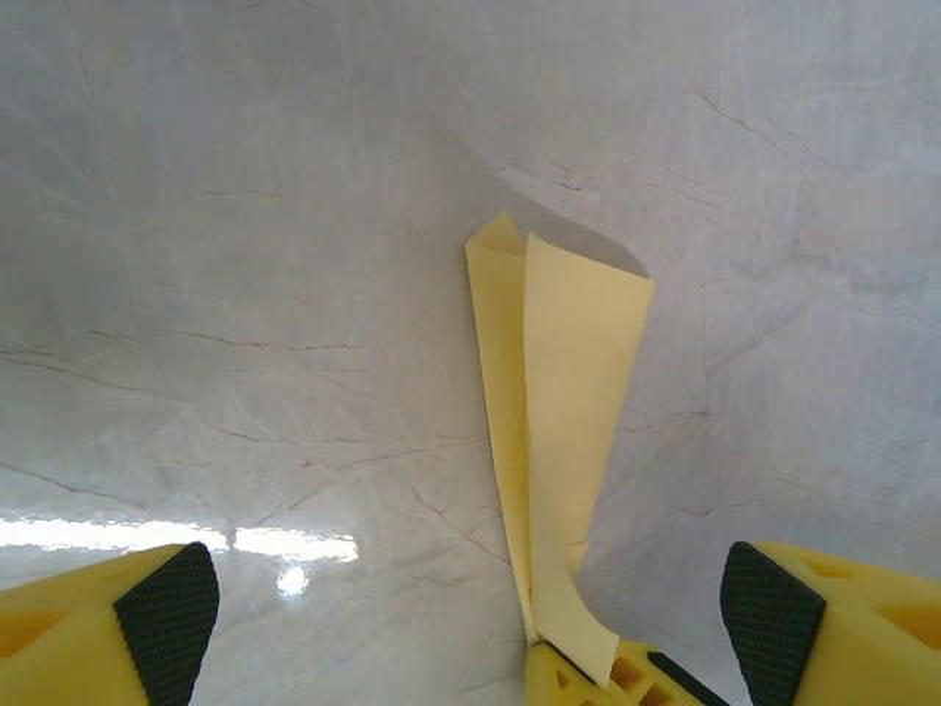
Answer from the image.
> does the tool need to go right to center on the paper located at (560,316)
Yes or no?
yes
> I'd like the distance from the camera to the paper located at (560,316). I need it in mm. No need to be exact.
around 187 mm
